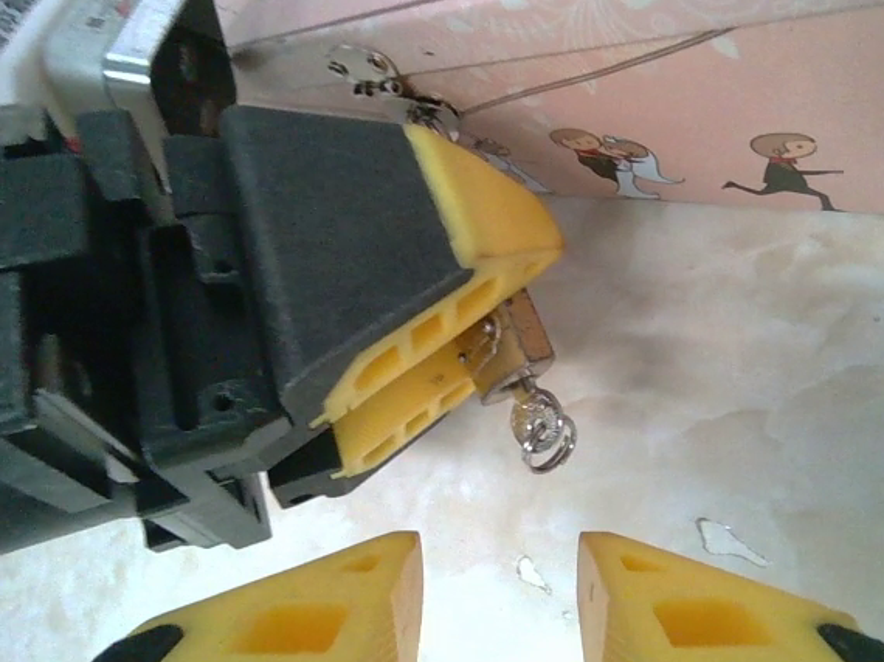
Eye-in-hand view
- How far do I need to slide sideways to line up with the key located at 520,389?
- Right: 0.2in
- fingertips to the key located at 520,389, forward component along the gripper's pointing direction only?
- Approximately 2.0in
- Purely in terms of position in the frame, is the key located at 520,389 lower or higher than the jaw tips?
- Higher
